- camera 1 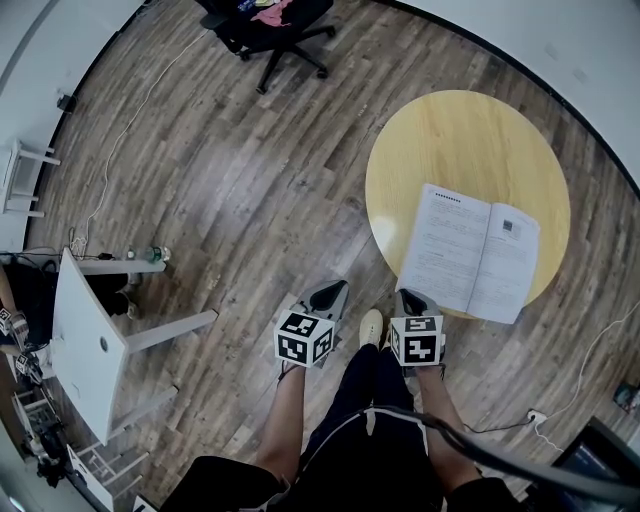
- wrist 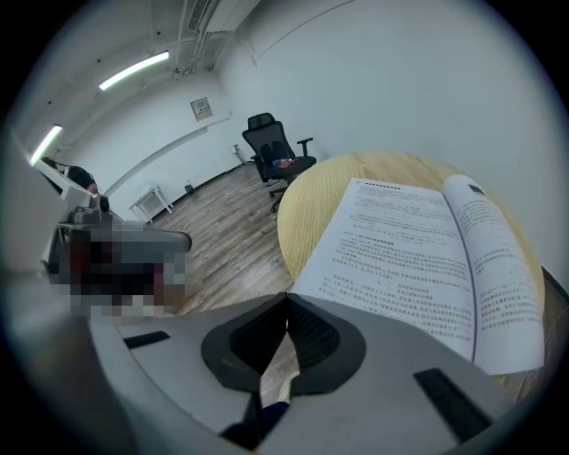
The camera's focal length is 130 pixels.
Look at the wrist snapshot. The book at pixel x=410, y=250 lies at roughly 11.1 centimeters from the camera.
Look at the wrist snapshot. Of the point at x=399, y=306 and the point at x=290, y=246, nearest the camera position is the point at x=399, y=306.
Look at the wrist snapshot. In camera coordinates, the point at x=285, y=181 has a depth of 205.5 centimeters.
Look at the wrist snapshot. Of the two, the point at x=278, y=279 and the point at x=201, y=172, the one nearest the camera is the point at x=278, y=279.
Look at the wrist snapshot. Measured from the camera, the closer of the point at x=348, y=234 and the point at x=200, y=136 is the point at x=348, y=234.
